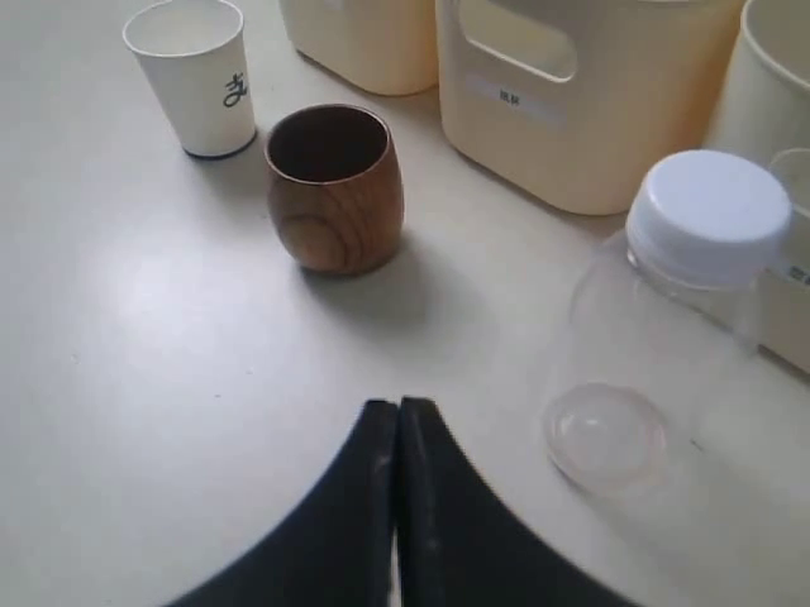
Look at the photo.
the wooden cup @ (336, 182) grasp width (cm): 7
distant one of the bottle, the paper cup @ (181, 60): paper cup
